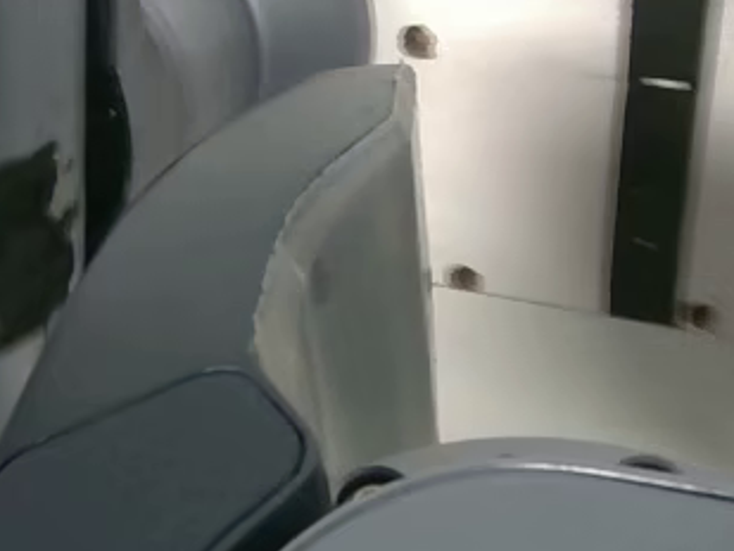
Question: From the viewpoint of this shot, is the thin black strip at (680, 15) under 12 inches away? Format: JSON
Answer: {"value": true}

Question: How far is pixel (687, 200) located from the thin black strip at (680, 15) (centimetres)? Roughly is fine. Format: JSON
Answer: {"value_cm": 5}

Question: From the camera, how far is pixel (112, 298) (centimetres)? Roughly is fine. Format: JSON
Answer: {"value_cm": 9}

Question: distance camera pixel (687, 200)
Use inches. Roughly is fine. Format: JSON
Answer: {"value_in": 9}

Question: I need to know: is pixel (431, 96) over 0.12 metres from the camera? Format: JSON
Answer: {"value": true}

